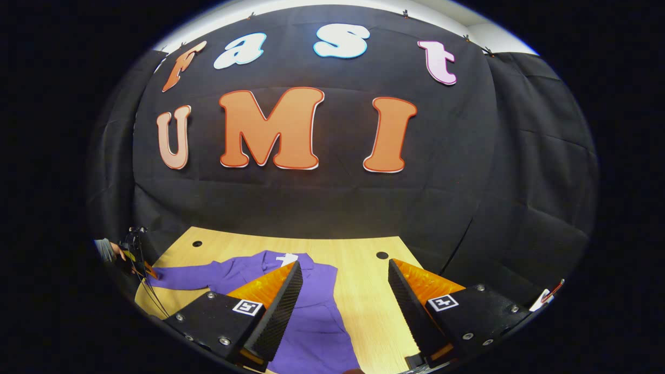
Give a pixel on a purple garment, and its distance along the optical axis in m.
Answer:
(310, 304), 0.362 m

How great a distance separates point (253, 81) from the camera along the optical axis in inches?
15.91

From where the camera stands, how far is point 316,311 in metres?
0.34

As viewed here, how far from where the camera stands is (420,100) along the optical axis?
18.25 inches

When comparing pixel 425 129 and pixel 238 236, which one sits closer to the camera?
pixel 425 129

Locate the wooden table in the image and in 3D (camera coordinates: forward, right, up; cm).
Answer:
(364, 299), at (39.8, 8.9, -36.8)

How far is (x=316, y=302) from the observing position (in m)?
0.38

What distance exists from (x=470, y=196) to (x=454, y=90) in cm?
52.8

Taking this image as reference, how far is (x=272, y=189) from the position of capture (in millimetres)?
587

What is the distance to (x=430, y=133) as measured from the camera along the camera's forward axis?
20.53 inches

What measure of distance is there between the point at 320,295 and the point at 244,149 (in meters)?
0.56

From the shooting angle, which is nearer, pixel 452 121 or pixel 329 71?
pixel 329 71

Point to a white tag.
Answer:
[287, 258]

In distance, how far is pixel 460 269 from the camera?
0.64 m

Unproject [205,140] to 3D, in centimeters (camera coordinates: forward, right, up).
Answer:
(47.4, -45.2, 18.7)

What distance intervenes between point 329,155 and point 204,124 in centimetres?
46.8

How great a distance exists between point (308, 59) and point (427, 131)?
48.1cm

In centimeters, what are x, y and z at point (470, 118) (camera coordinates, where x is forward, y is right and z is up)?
(48.2, 54.9, 31.8)

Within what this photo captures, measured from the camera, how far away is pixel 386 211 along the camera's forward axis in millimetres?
675

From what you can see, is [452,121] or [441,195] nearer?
[452,121]
